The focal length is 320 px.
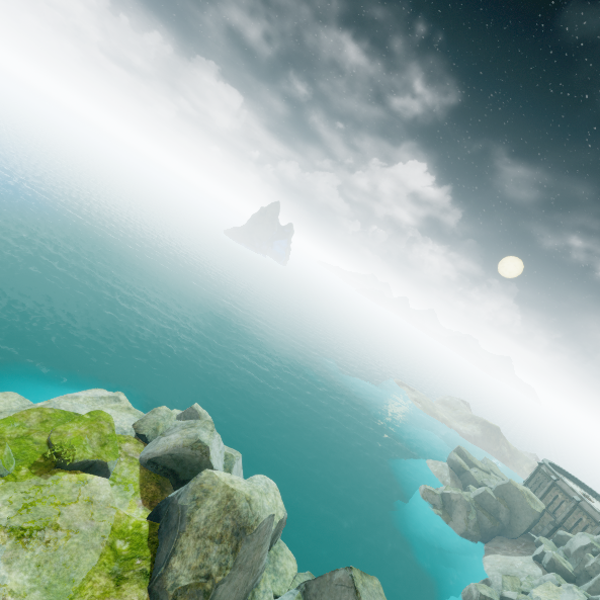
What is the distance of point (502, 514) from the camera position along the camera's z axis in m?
41.2

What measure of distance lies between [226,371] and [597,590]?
49766 millimetres

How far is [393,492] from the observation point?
5049cm

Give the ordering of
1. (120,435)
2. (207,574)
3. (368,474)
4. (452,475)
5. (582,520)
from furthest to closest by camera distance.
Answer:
(368,474) > (452,475) > (582,520) > (120,435) > (207,574)

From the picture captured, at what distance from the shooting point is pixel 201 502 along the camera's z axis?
1325 cm

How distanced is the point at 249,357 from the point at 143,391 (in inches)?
1462

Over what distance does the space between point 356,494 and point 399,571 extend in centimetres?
1497

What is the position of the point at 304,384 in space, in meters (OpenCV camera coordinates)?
(0.91, 18.57, 69.57)

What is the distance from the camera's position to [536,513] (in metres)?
40.5

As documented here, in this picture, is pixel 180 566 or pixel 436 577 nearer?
pixel 180 566

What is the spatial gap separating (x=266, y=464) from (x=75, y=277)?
4657 centimetres

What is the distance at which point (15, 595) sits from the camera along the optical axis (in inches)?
376

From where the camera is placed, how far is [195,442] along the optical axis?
1726 centimetres

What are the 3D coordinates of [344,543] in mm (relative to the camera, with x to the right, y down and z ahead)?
(6189, 33960, 44705)

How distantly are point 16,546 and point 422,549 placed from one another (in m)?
42.9

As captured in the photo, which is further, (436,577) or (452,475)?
(452,475)

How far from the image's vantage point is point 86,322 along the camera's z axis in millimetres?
47031

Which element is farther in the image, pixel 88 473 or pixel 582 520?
pixel 582 520

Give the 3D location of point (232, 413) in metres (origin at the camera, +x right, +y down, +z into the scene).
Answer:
(-9.48, 16.08, 45.45)

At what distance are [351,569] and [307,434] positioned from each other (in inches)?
1891

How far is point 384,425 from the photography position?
7090 cm

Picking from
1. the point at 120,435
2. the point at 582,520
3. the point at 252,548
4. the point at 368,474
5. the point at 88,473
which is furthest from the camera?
the point at 368,474

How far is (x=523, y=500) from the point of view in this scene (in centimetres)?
4141
